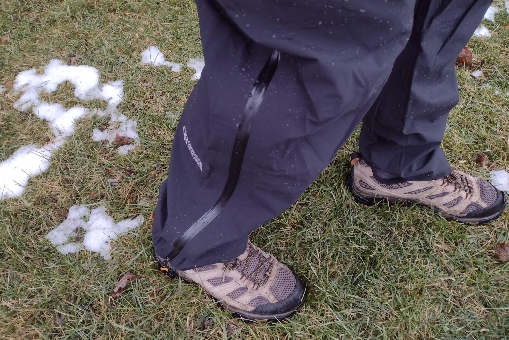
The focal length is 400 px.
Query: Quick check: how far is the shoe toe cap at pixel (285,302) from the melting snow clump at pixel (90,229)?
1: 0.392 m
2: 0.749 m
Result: 1
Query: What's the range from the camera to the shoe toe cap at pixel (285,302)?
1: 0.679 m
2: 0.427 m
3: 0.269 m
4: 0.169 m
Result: 1
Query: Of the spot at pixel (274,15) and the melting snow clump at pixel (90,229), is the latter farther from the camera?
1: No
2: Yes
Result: 2
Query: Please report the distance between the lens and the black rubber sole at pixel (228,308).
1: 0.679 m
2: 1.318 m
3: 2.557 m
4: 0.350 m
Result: 1
